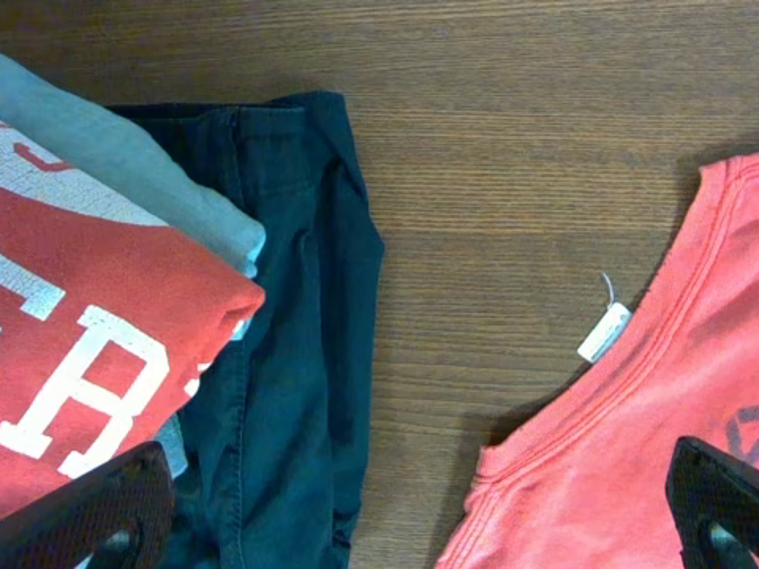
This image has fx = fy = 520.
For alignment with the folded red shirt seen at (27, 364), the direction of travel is left.
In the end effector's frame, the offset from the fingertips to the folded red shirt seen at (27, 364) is 12.6 cm to the left, 2.2 cm down and 6.4 cm forward.
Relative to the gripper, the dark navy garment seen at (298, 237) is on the left.
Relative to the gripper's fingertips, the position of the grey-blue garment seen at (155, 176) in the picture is higher.
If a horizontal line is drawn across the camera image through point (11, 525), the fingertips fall above it.
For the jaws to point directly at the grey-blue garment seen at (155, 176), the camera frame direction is up.
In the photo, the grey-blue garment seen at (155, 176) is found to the left of the gripper.
